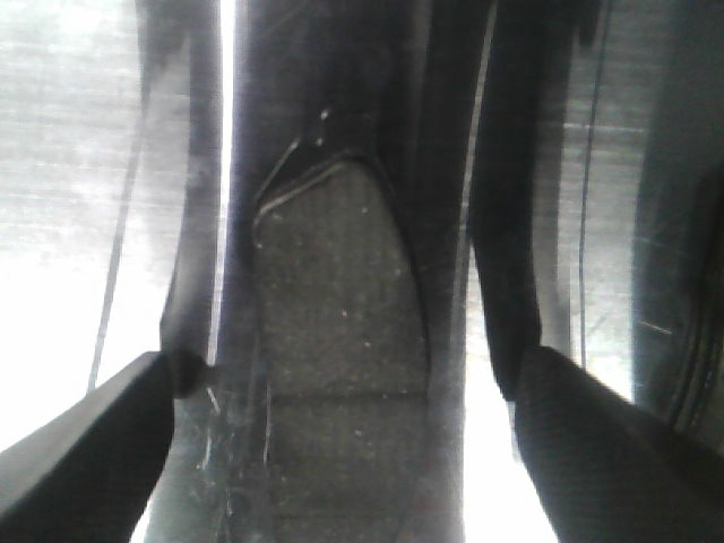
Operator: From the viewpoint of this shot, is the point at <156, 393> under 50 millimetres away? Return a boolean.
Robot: False
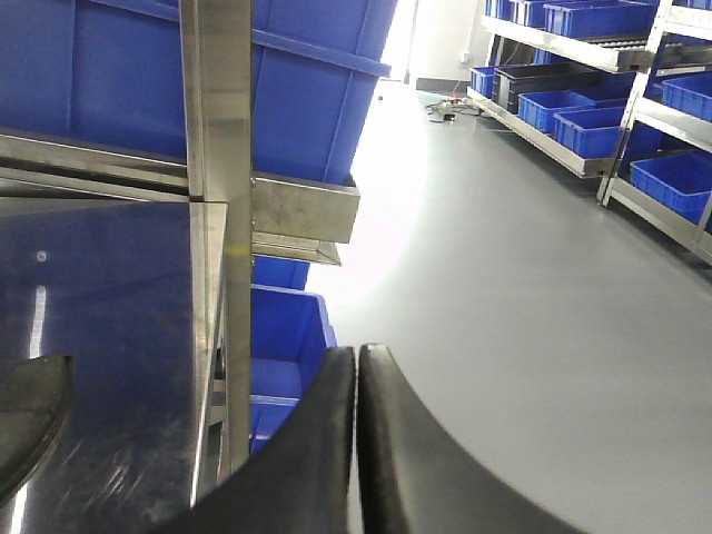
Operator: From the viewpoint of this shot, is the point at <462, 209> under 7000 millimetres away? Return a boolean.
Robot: True
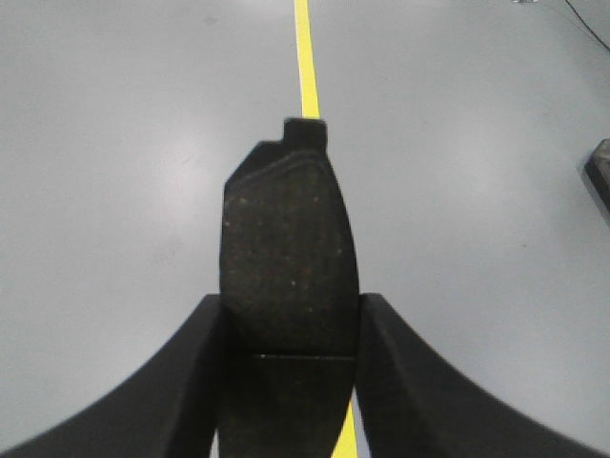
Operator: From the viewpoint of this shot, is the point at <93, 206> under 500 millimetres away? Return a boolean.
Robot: False
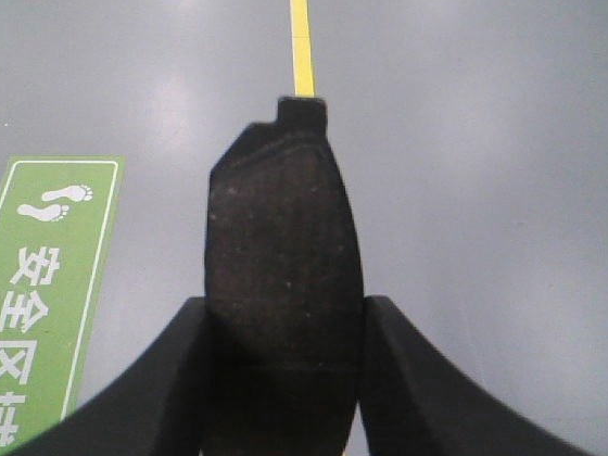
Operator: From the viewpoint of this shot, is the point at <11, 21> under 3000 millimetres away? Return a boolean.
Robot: True
